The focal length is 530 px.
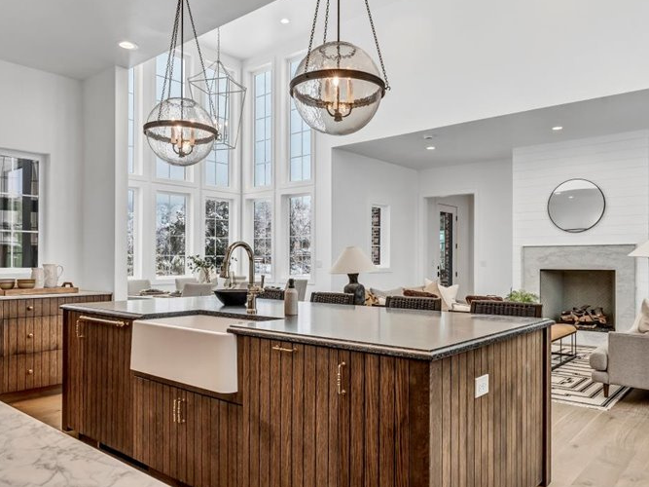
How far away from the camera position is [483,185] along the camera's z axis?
903 centimetres

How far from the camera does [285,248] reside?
29.6ft

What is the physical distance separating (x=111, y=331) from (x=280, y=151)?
642 cm

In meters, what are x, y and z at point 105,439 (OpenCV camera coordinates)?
(-1.30, 1.17, 3.08)

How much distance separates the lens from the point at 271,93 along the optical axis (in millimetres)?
9422

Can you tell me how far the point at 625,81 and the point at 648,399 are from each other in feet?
10.4

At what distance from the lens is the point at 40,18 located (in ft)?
13.2

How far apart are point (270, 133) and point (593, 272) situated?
572cm

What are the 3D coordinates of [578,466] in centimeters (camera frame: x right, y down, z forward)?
(145, 127, 292)

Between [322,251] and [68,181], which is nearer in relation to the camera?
[68,181]

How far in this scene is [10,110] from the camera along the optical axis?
497 centimetres

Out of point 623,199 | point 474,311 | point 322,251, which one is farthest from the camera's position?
point 322,251

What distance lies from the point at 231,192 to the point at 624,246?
6248mm

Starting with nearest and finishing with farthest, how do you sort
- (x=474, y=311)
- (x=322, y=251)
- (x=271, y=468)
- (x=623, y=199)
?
(x=271, y=468) < (x=474, y=311) < (x=623, y=199) < (x=322, y=251)

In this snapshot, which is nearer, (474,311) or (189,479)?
(189,479)

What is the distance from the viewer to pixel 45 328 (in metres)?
4.56

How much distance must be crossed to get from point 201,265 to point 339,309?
6.11 m

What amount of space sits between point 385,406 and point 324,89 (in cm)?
178

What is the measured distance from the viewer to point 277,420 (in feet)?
6.84

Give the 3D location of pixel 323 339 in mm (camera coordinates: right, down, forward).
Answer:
(-2, 357, 1925)

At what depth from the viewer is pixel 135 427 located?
111 inches

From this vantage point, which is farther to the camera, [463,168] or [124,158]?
[463,168]

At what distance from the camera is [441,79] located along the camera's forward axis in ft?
22.5
